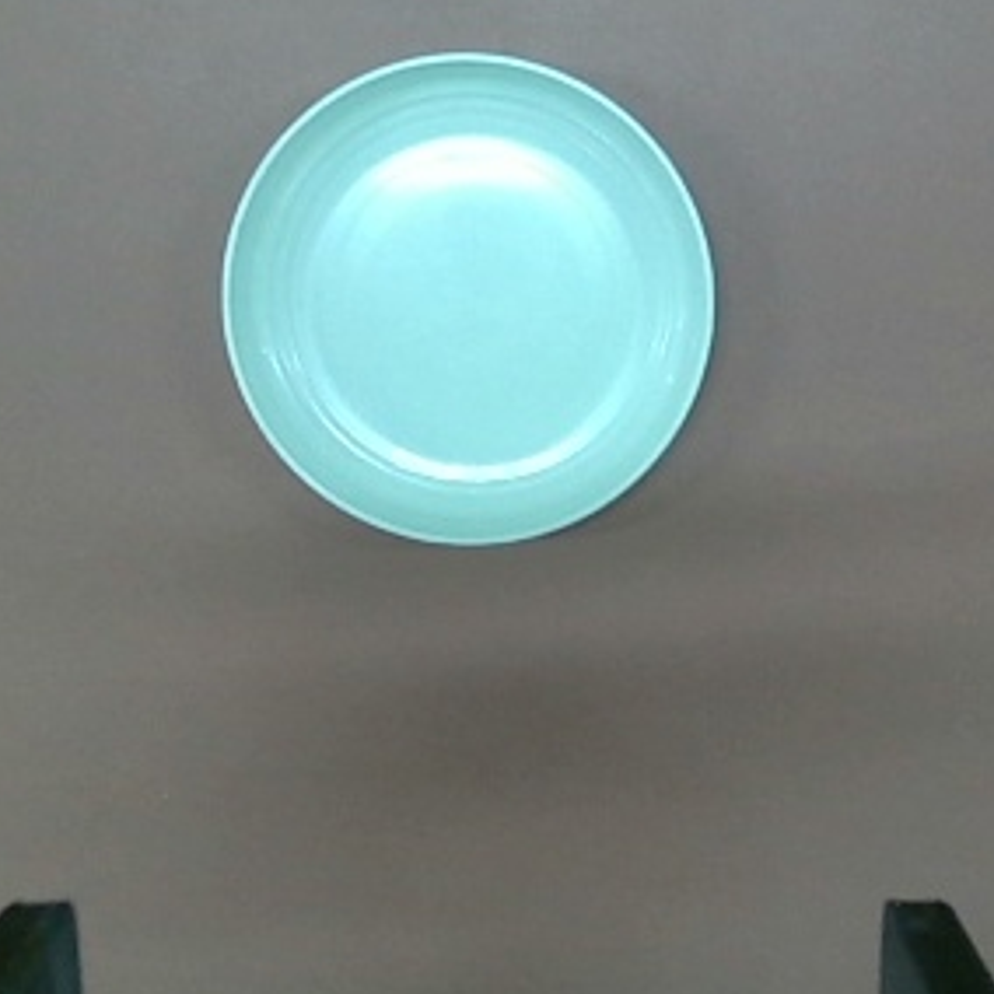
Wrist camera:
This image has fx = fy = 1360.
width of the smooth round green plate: 19.6 cm
